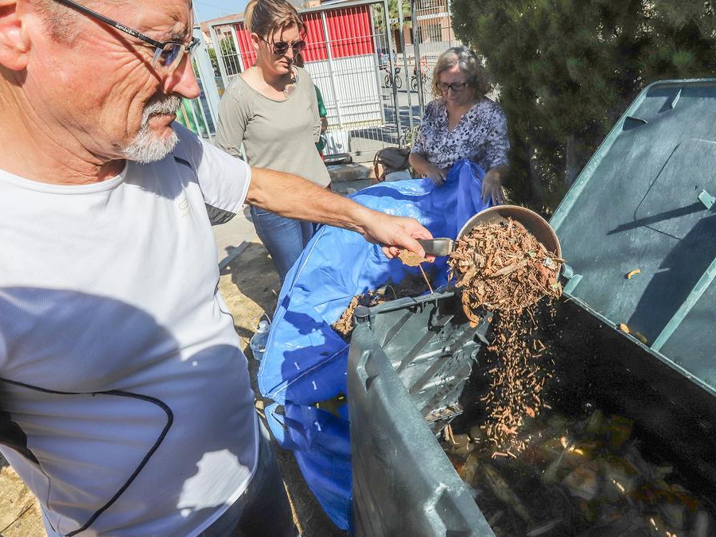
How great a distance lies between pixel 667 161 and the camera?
6.09ft

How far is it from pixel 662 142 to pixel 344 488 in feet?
8.06

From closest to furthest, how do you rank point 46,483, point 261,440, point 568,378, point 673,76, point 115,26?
point 115,26, point 46,483, point 261,440, point 568,378, point 673,76

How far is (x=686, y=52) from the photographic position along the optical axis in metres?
2.60

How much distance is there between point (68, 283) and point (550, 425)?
7.85 ft

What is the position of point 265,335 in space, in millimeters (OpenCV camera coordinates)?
(-750, 550, 3543)

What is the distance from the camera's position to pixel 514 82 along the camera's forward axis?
4518 millimetres

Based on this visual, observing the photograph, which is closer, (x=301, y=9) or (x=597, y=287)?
(x=597, y=287)

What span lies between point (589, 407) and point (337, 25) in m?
13.8

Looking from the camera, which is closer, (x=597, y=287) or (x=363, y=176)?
(x=597, y=287)

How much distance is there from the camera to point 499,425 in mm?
2322

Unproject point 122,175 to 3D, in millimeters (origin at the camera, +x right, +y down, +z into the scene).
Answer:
(-680, -271, 1284)

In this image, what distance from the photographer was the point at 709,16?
2439 millimetres

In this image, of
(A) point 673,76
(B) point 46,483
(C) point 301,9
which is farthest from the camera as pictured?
(C) point 301,9

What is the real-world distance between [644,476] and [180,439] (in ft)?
7.13

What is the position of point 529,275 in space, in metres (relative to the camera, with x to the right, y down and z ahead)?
(0.83, 0.03, 1.95)

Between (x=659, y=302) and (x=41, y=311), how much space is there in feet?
6.91

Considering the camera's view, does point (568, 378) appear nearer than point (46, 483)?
No

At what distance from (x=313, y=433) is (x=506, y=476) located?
111 cm

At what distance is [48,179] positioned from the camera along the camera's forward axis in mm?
1118

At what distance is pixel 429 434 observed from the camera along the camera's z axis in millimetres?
1102

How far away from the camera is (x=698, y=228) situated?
64.7 inches

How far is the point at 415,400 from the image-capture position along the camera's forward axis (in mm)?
2288
